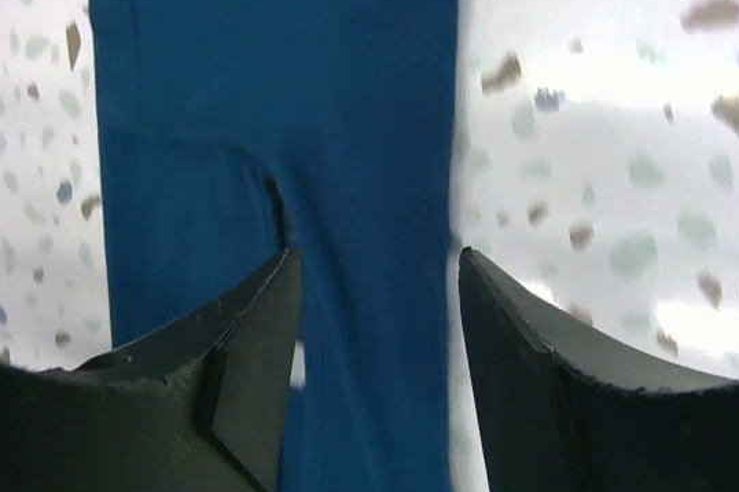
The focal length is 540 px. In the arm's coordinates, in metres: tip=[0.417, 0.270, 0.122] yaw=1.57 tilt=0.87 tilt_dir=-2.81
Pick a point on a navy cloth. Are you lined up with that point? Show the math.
Navy cloth: at (272, 2)
Going straight down, the gripper lands at: (464, 221)
Offset right in the picture ≈ -0.094 m
Offset up in the picture ≈ 0.105 m
Picture right, in the arm's axes = (cos(yaw), sin(yaw)) = (cos(1.57), sin(1.57)) = (0.001, 1.000)
Picture up, in the arm's axes = (-sin(yaw), cos(yaw)) = (-1.000, 0.001)
Move = offset right · picture right + offset up · picture up = -0.094 · (0.001, 1.000) + 0.105 · (-1.000, 0.001) = (-0.105, -0.094) m
Target = tip + move = (0.417, 0.270) + (-0.105, -0.094) = (0.312, 0.176) m
Distance to move = √((-0.105)² + (-0.094)²) = 0.141 m
Lined up (within 0.02 m)? 0.141 ≥ 0.02, so no
